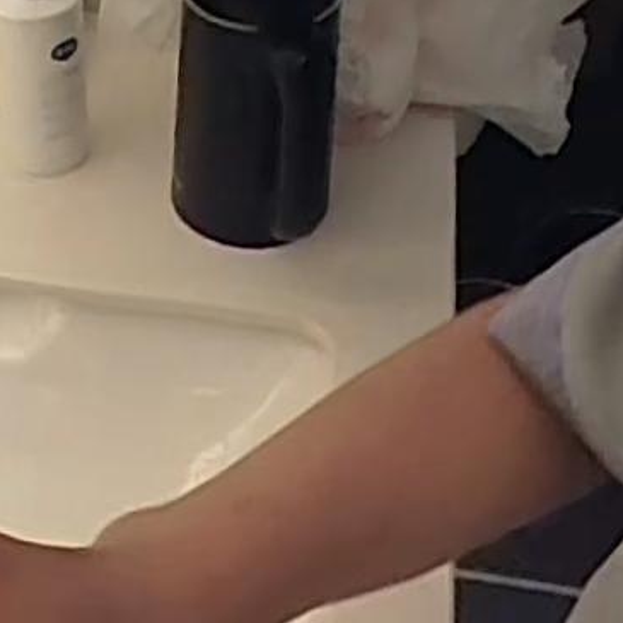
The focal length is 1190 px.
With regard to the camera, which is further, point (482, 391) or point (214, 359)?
point (214, 359)

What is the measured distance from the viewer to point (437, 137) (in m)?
0.924

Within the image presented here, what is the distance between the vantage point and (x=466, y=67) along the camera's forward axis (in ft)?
3.250

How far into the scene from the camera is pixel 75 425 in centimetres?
76.6

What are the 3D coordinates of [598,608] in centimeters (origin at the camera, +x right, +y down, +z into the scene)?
(7.5, 7.8, 32.8)

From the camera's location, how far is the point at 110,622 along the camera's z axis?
0.268m

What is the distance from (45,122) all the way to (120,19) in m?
0.116

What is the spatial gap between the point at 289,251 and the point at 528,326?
46.6 cm

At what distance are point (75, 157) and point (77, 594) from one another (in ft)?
2.293

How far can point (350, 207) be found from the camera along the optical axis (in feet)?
2.830

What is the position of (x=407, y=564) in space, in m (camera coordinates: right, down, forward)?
(0.029, 0.077, 0.375)

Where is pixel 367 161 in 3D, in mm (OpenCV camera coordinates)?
(43, -114, 901)

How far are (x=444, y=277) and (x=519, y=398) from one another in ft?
1.566

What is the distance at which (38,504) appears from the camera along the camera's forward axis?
0.751m

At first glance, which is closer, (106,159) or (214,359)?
(214,359)

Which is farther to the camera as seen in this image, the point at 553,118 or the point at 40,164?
the point at 553,118

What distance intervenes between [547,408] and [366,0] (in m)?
0.552

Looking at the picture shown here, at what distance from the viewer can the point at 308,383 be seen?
0.809 m

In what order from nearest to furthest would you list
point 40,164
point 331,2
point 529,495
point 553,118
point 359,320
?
point 529,495
point 331,2
point 359,320
point 40,164
point 553,118

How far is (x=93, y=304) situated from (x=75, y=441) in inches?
4.14

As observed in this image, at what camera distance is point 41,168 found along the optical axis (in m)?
0.924

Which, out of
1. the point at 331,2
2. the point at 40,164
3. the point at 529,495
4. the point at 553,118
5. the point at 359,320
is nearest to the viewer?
the point at 529,495

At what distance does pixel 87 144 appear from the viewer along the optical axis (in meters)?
0.916
